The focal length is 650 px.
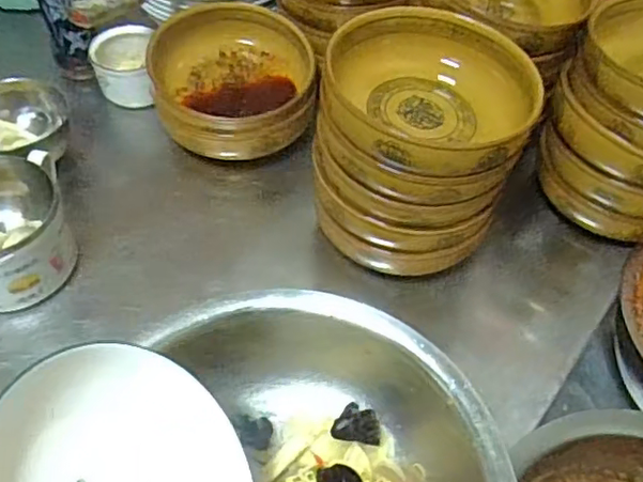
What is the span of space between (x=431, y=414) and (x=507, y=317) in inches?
7.54

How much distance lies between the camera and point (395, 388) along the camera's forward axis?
0.568 meters

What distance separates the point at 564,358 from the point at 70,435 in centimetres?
47.0

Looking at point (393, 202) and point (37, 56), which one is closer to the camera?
point (393, 202)

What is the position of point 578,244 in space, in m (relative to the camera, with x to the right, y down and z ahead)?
(0.317, 0.004, 0.791)

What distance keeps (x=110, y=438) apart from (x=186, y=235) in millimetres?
409

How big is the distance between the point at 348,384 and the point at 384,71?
1.005 ft

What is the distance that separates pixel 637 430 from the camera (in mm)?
582

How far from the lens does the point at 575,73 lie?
66.6 centimetres

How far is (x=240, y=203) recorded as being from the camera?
0.808 m

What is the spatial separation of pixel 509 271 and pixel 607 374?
0.194 m

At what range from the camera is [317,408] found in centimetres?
59.6

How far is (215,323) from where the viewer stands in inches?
22.33

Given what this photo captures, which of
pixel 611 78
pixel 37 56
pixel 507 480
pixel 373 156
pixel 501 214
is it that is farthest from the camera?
pixel 37 56

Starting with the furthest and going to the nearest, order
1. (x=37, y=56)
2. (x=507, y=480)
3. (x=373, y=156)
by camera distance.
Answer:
1. (x=37, y=56)
2. (x=373, y=156)
3. (x=507, y=480)

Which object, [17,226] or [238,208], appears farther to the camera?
[238,208]

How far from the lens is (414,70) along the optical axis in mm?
643

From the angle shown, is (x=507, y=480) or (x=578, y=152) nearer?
(x=507, y=480)

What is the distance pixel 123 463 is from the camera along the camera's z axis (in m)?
0.418

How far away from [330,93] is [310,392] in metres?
0.275

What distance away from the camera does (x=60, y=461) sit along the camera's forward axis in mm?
390

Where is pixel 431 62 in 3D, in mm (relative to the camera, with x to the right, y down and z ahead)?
(109, -177, 637)

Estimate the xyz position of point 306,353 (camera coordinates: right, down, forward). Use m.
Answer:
(-0.014, 0.106, 0.613)
